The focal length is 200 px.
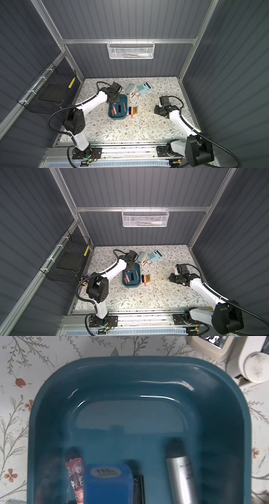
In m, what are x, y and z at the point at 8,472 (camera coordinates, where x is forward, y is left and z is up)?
(0.196, 0.140, -0.054)

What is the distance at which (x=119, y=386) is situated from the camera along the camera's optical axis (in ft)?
0.64

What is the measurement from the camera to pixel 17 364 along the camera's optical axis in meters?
0.20

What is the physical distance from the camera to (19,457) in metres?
0.20

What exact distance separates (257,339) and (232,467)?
115 millimetres

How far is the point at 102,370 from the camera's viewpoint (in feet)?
0.52

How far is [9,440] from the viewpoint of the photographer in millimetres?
198

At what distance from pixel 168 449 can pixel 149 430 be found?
0.03 meters

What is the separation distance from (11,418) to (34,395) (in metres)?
0.04

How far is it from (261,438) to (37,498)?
0.23 metres

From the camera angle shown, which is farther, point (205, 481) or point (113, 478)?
point (205, 481)

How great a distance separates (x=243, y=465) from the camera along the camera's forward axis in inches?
5.97

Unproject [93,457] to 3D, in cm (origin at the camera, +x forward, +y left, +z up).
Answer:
(20.3, 4.5, -3.8)

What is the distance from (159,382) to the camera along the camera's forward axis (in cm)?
18.7

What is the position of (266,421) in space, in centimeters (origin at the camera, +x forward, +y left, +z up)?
(22.7, -13.3, -0.2)

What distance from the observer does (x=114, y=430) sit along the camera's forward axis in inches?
8.13

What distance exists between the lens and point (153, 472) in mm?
209

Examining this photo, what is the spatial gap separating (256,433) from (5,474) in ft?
0.89

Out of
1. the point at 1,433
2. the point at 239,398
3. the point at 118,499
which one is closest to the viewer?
the point at 118,499

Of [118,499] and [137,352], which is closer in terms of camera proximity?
[118,499]

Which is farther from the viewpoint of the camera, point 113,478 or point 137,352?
point 137,352

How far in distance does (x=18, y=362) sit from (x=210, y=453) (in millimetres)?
216

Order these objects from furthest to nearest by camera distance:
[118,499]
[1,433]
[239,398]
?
[1,433] > [239,398] > [118,499]
